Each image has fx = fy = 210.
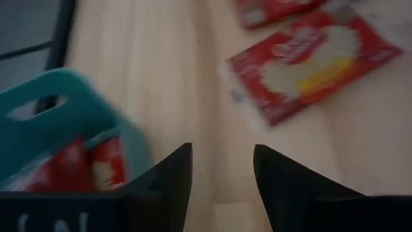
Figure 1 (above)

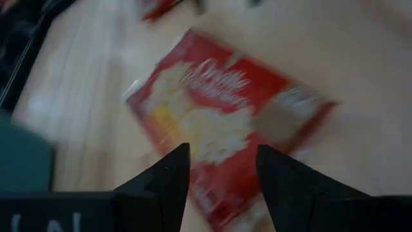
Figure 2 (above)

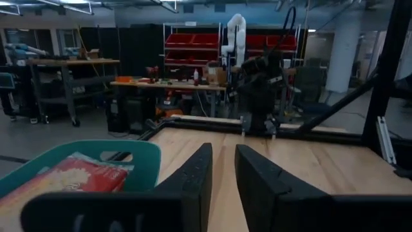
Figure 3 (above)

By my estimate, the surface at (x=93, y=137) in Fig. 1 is 261 mm from the camera.
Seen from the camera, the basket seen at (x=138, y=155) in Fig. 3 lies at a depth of 394 mm.
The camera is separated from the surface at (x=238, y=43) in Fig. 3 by 2788 mm.
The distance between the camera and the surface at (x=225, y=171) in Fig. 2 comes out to 126 mm.
